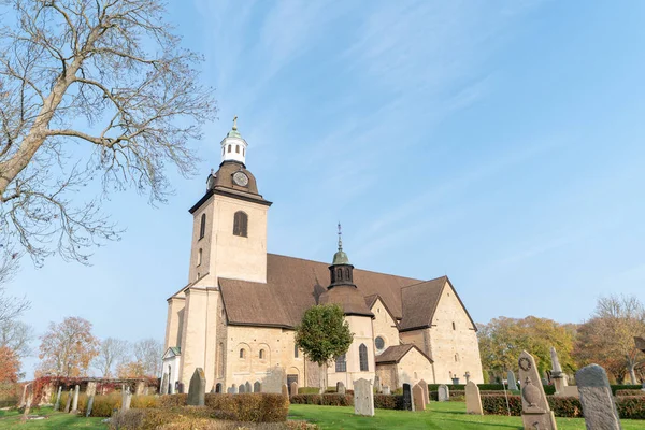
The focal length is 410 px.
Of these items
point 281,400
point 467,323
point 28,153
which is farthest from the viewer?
point 467,323

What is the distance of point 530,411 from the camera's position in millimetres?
10477

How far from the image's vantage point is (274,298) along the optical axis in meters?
33.0

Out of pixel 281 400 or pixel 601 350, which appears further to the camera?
pixel 601 350

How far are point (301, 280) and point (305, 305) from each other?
11.2 feet

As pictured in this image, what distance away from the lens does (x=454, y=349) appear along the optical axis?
36062 mm

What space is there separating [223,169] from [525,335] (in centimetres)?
3893

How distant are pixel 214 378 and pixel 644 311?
4310 cm

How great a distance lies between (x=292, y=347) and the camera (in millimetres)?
30891

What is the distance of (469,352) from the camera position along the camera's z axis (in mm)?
37156

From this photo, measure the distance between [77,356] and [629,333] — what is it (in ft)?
197

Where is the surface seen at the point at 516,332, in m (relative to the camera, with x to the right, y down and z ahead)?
(23.56, 14.29, 49.66)

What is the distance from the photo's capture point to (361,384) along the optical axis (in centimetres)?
1609

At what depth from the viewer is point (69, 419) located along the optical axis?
16.2 m

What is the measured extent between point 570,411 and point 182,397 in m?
15.8

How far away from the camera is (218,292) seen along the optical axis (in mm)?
31125

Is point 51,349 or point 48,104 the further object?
point 51,349

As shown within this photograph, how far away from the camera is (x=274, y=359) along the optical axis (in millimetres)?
29672

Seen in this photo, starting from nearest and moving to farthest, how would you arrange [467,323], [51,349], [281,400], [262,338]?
[281,400]
[262,338]
[467,323]
[51,349]

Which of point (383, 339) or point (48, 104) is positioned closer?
point (48, 104)

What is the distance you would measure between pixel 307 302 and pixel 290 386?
28.2ft

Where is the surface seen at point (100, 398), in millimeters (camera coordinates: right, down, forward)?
(-9618, 7941, 17719)

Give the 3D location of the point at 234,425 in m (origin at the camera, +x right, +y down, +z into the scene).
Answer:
(-1.67, 4.01, 7.81)
